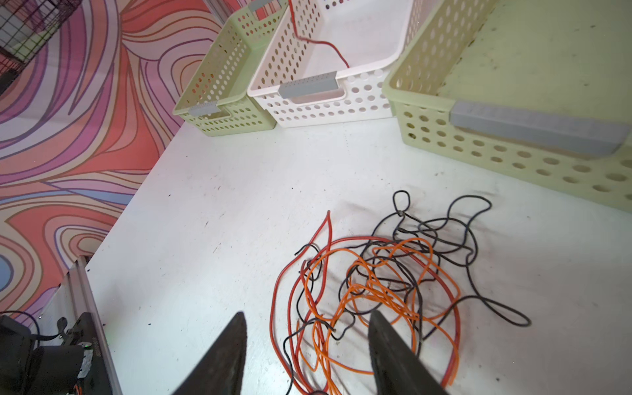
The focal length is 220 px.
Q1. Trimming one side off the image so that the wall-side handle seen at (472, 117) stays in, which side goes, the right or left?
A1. left

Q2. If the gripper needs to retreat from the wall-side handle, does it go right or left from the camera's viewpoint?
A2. left

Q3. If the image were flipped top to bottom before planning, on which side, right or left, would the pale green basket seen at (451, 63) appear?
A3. right

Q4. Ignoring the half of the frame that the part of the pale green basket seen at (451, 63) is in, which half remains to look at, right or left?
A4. left

